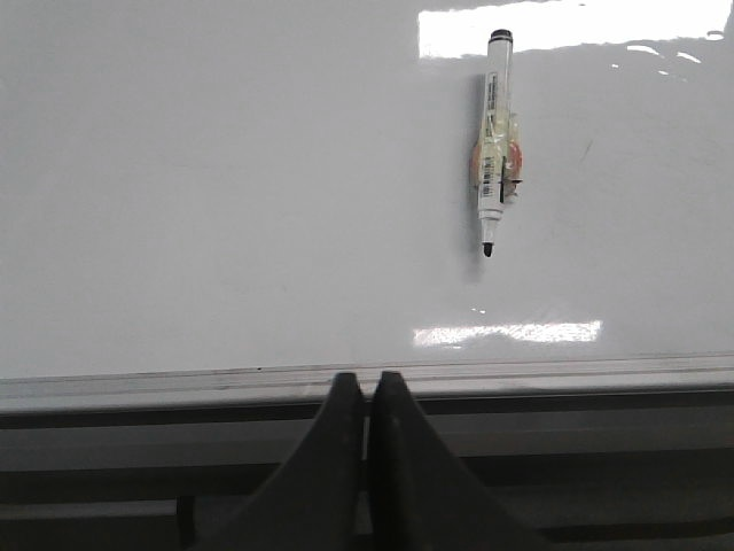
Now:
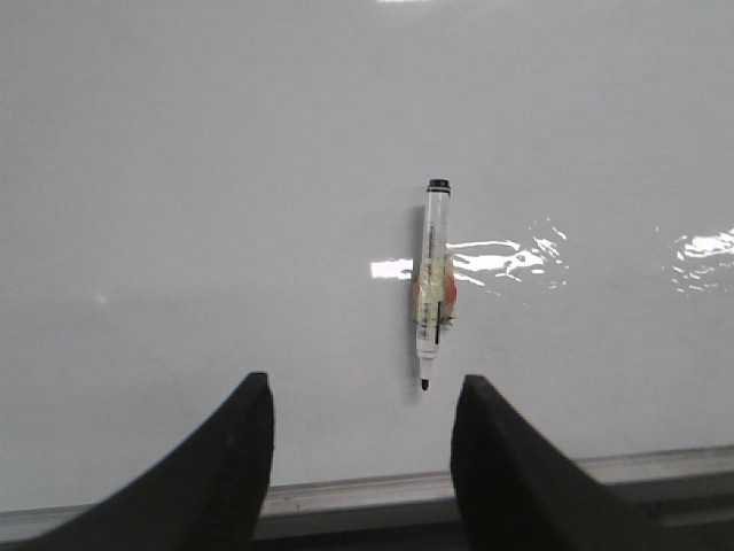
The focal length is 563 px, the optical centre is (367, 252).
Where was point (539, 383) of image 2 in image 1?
[621, 266]
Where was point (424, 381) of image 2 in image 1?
[487, 245]
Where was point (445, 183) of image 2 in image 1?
[508, 33]
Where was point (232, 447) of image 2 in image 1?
on the gripper
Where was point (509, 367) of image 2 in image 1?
[585, 247]
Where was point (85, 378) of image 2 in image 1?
[117, 239]
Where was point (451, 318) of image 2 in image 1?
[516, 182]
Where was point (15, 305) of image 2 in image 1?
[54, 164]
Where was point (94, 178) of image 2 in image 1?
[145, 46]
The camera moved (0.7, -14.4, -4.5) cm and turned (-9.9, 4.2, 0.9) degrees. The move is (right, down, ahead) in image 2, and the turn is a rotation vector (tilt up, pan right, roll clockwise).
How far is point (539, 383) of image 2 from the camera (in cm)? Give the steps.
In image 1: (621, 266)
Lens distortion: small
With the camera's turn undone = (621, 266) rotated by (9.9, -4.2, -0.9) degrees = (575, 165)
Disparity in y = 165 - 383 = -218 px
Pixels from centre = 165 - 252 = -87 px
Depth = (focal length * move down - pixels from centre * move ahead) / disparity = (563 * (-14.4) - (-87) * (-4.5)) / (-218) = (-8107.2 - 391.5) / (-218) = -8498.7 / (-218) = 39.0 cm
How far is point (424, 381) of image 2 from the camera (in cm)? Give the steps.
In image 1: (487, 245)
Lens distortion: small
With the camera's turn undone = (487, 245) rotated by (9.9, -4.2, -0.9) degrees = (445, 146)
Disparity in y = 146 - 381 = -235 px
Pixels from centre = 146 - 252 = -106 px
Depth = (focal length * move down - pixels from centre * move ahead) / disparity = (563 * (-14.4) - (-106) * (-4.5)) / (-235) = (-8107.2 - 477) / (-235) = -8584.2 / (-235) = 36.5 cm
